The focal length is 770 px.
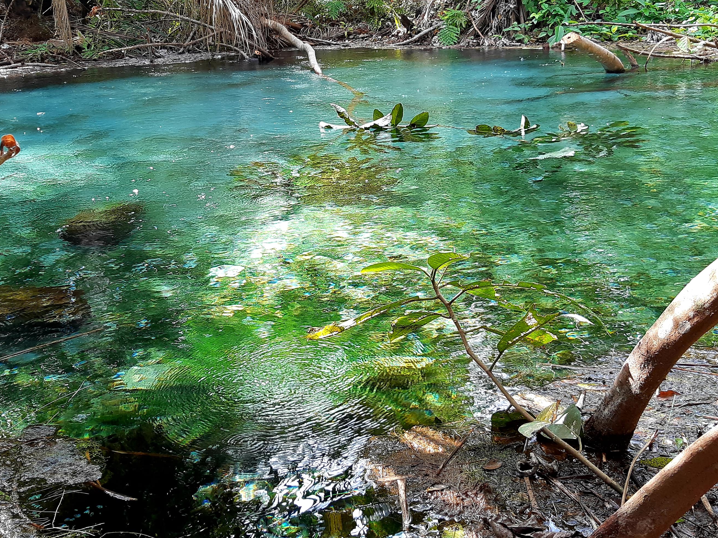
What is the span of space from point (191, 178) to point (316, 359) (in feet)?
8.54

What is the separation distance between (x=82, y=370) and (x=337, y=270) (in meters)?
1.05

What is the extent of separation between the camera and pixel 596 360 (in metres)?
2.29

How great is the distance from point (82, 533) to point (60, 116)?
20.4ft

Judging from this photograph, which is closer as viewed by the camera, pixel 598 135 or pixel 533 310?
pixel 533 310

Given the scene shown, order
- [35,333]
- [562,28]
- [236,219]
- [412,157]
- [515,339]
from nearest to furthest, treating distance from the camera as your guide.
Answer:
[515,339] → [35,333] → [236,219] → [412,157] → [562,28]

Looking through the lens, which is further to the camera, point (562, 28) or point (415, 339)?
point (562, 28)

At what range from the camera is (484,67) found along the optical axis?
30.6 ft

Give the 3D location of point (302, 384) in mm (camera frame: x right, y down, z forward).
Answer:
(-158, 329, 2255)

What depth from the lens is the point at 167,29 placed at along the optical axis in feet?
39.7

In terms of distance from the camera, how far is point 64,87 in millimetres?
8992

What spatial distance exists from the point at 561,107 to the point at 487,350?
4588mm

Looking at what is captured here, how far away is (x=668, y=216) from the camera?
3502 millimetres

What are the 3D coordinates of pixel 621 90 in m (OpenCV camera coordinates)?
(2.51, -1.71, 7.16)

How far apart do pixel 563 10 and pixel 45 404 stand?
10.8m

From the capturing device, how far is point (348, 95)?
7684 millimetres

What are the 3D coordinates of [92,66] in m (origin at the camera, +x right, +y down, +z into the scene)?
(-3.72, -2.84, 10.84)

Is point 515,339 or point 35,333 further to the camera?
point 35,333

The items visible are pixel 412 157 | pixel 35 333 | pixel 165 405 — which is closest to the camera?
pixel 165 405

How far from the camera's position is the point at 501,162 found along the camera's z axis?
187 inches

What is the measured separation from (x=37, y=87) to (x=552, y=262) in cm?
778

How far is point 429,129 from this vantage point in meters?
5.64

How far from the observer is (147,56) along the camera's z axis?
11428 millimetres
